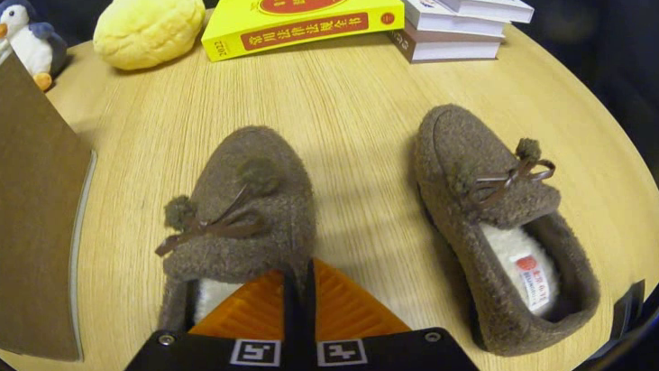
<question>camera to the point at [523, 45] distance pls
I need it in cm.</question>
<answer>40.6 cm</answer>
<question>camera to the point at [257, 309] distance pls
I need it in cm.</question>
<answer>10.5 cm</answer>
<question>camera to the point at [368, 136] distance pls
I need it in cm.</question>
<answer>27.8 cm</answer>
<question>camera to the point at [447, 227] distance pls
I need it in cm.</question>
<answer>18.9 cm</answer>
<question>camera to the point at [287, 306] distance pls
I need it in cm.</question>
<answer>10.8 cm</answer>
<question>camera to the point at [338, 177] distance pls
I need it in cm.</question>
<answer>25.2 cm</answer>
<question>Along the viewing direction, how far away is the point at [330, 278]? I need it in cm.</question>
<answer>13.2 cm</answer>
